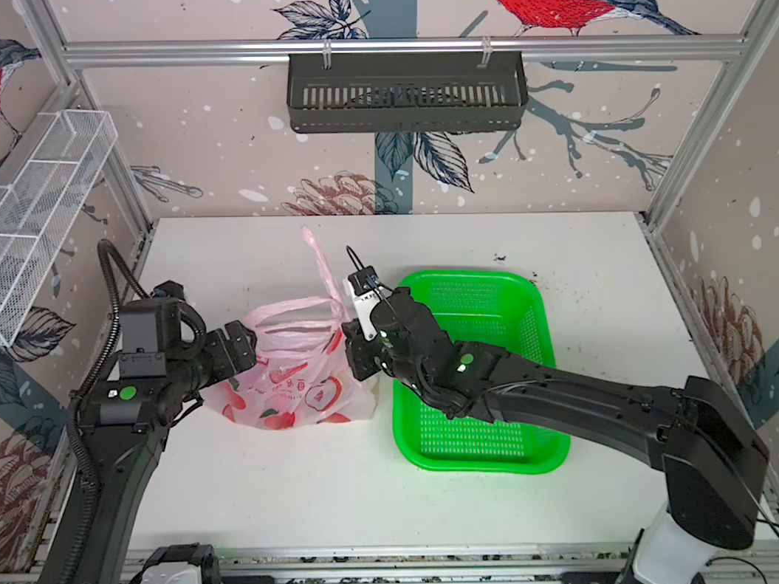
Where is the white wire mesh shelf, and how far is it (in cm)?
(21, 224), 81.0 cm
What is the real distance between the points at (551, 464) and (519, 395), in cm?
30.8
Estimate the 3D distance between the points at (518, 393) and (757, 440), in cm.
21.2
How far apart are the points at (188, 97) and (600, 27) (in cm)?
78.3
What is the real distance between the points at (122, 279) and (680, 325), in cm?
118.6
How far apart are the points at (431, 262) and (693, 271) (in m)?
0.56
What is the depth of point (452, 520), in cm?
83.1
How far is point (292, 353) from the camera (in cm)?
82.0
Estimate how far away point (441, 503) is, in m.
0.85
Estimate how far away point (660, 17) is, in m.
0.95
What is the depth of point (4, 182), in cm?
79.4
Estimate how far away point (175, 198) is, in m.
1.25
